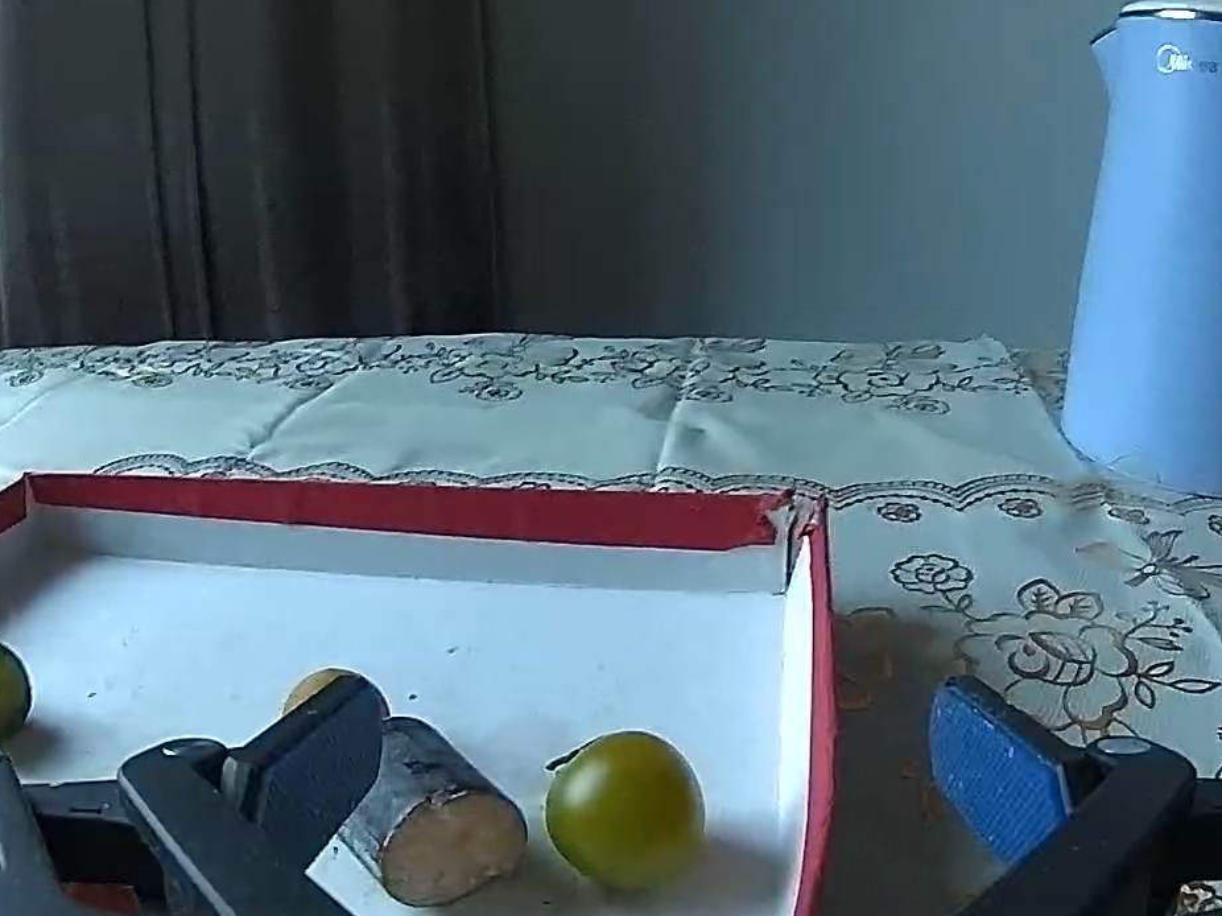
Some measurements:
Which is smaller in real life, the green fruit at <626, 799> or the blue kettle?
green fruit
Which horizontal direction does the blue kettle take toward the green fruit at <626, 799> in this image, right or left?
left
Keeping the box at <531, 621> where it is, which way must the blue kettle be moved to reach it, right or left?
left
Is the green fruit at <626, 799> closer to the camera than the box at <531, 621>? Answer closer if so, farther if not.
closer
